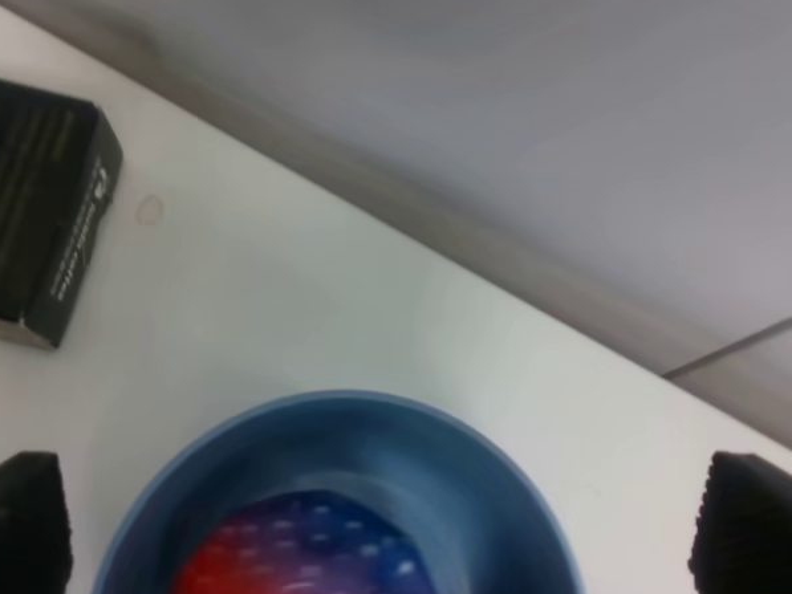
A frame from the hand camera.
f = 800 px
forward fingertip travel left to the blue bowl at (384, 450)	4 inches.
